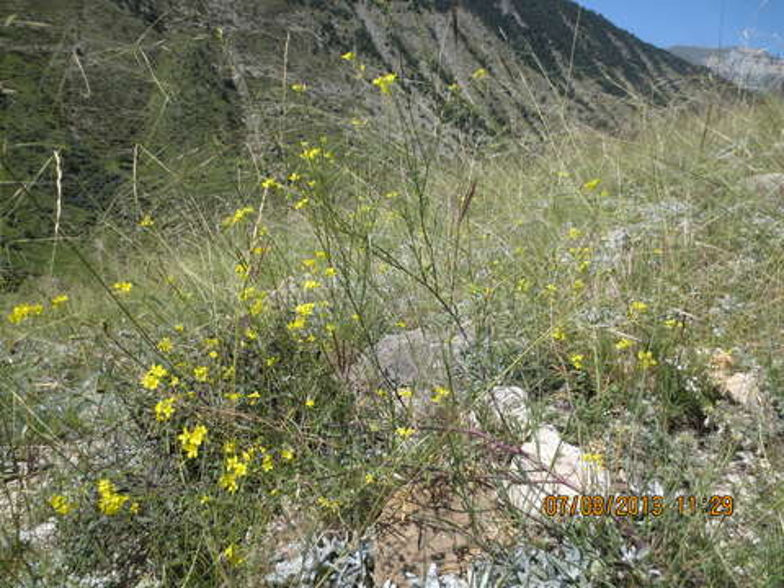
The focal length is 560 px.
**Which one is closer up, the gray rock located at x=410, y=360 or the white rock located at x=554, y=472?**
white rock

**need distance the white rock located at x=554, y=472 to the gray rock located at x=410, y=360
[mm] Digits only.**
377

